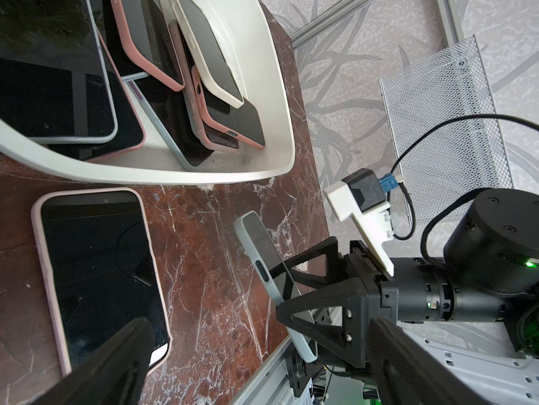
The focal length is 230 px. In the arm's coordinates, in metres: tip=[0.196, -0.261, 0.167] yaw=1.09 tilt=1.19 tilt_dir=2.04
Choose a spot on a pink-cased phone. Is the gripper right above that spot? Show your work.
Pink-cased phone: pixel (36, 221)
Going straight down, the gripper lands at: (103, 317)
Error right in the image ≈ -0.055 m
Error up in the image ≈ 0.058 m
Image right, in the arm's axes = (cos(yaw), sin(yaw)) = (cos(1.09), sin(1.09)) = (0.462, 0.887)
Image up, in the arm's axes = (-sin(yaw), cos(yaw)) = (-0.887, 0.462)
Move = error right · image right + error up · image up = -0.055 · (0.462, 0.887) + 0.058 · (-0.887, 0.462) = (-0.077, -0.022) m
Target = tip + move = (0.196, -0.261) + (-0.077, -0.022) = (0.119, -0.283) m
Length of the move = √((-0.077)² + (-0.022)²) = 0.080 m
Lined up (within 0.02 m)? 0.080 ≥ 0.02, so no
